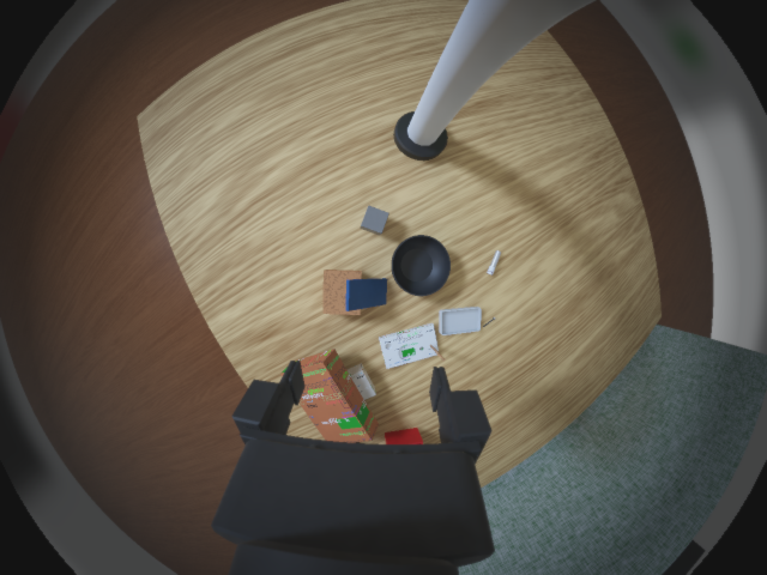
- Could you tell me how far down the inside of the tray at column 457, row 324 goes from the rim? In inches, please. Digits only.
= 0.3
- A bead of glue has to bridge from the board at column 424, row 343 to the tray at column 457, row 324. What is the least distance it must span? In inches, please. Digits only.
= 0.4
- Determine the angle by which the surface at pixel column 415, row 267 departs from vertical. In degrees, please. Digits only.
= 90
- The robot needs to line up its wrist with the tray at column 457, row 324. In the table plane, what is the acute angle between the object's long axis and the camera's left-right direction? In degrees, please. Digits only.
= 3
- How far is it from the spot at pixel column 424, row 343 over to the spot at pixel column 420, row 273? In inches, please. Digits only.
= 4.5
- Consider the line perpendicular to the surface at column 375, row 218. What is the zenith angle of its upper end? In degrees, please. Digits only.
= 0
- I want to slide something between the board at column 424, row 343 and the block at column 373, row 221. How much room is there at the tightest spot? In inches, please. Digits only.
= 6.2
